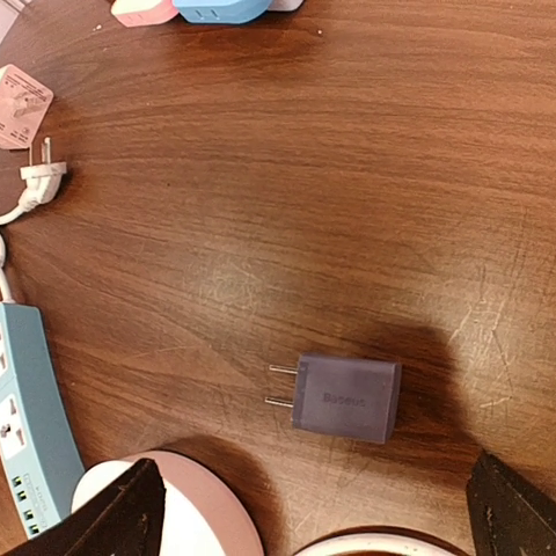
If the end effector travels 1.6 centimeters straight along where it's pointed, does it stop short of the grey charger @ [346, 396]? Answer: Yes.
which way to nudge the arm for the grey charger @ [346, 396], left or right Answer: Right.
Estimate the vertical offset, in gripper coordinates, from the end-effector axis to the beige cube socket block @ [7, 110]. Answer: 11.8 centimeters up.
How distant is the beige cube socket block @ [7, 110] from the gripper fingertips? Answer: Around 36.2 centimeters.
